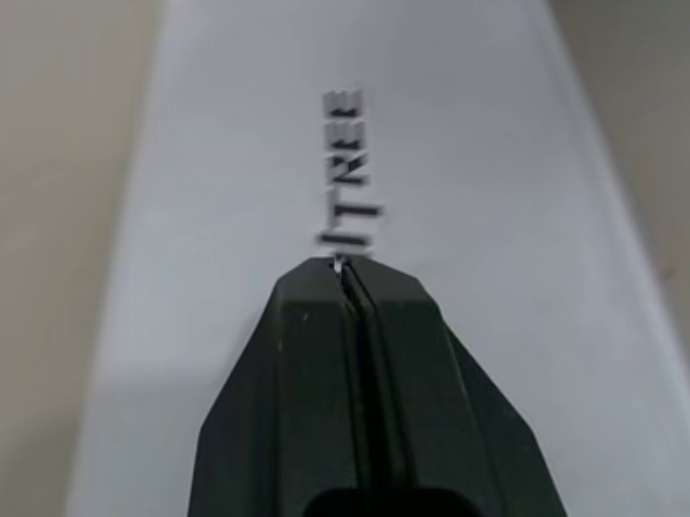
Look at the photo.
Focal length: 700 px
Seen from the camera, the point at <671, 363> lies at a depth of 9.5cm.
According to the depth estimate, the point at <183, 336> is 10.3cm from the camera.
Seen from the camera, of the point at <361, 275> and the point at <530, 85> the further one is the point at <530, 85>.
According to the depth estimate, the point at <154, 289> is 11.1cm from the camera.
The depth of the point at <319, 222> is 10.8cm.
